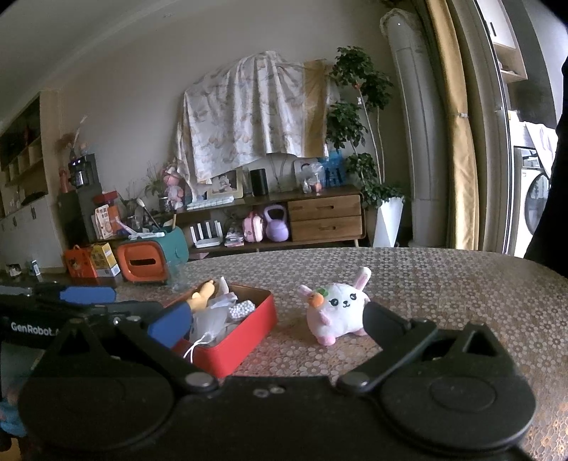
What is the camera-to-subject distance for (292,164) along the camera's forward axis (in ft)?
6.76

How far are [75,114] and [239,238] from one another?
251.0 centimetres

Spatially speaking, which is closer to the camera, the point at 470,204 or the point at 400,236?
the point at 470,204

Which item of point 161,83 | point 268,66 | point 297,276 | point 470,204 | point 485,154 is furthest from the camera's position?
point 161,83

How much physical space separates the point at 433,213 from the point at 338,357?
160.9cm

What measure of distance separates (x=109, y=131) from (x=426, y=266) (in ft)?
9.44

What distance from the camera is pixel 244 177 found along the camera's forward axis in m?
2.10

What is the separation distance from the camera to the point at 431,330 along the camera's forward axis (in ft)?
0.25

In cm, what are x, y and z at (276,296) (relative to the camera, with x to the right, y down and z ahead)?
(-0.6, 12.4, 59.4)

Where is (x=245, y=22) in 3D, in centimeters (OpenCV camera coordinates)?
(-28.2, -185.9, 163.9)

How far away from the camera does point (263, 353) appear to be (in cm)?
41.6

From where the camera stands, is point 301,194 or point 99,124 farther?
point 99,124

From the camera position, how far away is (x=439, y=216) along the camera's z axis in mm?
1583

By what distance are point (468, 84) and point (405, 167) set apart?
810 millimetres

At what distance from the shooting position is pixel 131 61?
1867 mm

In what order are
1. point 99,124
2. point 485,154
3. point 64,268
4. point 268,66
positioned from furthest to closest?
point 64,268 > point 99,124 > point 268,66 > point 485,154

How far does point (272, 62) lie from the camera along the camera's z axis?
169.3cm

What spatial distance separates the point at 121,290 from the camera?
72.2 cm

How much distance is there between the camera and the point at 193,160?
1.98m

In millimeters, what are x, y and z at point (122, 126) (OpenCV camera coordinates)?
(-1547, -1154, 2101)

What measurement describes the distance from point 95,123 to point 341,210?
264.3 cm

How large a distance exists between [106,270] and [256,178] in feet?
5.52
